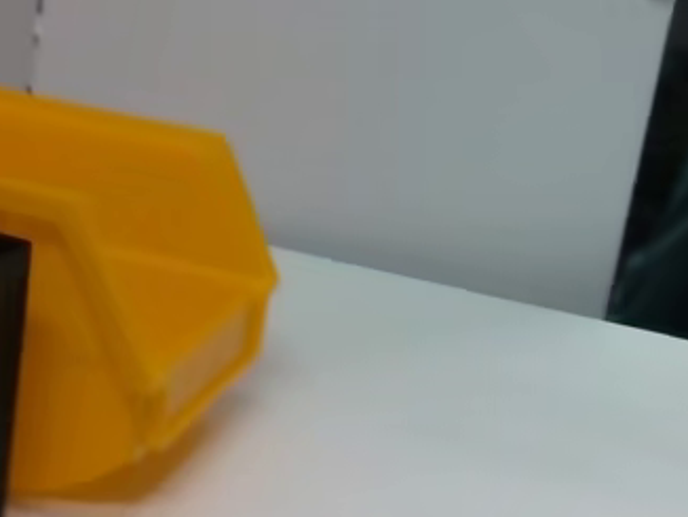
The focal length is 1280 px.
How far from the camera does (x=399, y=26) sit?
0.810 metres

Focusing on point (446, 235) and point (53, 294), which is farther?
point (446, 235)

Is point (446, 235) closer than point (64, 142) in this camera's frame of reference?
No

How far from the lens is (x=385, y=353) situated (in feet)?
2.228

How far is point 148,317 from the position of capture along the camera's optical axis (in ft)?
1.895

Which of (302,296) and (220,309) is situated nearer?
(220,309)

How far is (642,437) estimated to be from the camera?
0.621 metres

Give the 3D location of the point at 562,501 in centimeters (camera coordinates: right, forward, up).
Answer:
(9.2, 54.5, -10.3)

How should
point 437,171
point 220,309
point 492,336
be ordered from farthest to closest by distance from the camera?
point 437,171
point 492,336
point 220,309

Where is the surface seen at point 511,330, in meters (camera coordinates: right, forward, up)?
(0.097, 0.744, -0.042)

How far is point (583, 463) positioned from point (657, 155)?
6.128 feet

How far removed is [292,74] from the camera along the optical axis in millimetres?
830

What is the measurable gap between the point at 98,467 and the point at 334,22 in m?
0.415

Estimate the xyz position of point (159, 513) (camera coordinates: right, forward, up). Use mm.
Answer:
(-68, 492, -94)

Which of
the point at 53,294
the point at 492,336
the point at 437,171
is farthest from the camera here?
the point at 437,171

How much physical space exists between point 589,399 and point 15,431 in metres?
0.302

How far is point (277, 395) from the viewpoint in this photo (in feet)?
1.999

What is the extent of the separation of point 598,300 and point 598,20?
0.188m

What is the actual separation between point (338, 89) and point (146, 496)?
388 mm

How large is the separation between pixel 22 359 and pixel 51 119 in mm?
151

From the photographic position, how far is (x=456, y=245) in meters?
0.850

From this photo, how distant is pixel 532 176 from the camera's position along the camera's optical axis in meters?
0.828

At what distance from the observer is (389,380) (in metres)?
0.645
